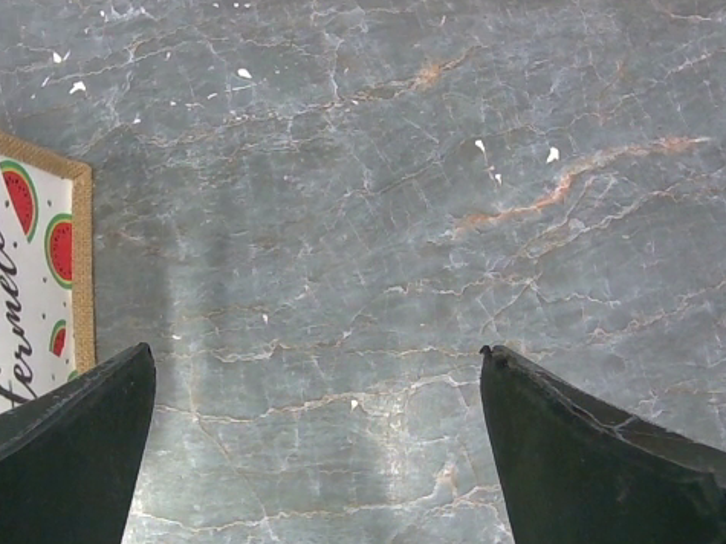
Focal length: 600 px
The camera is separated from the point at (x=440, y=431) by 38.3 centimetres.
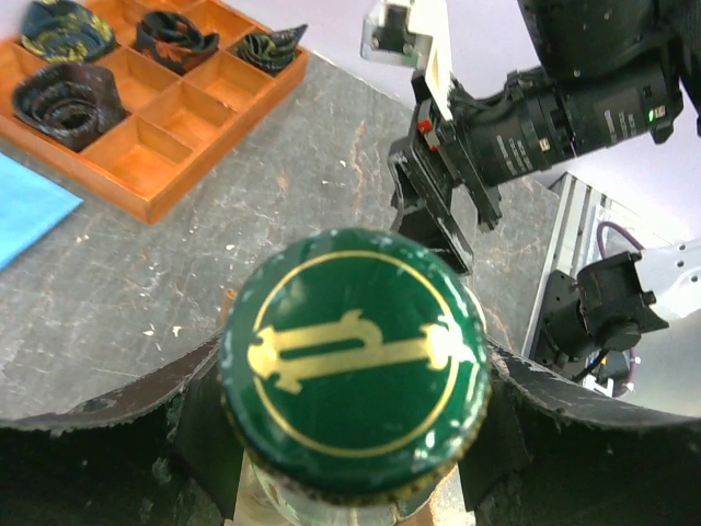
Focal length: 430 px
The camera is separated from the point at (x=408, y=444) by 6.6 centimetres.
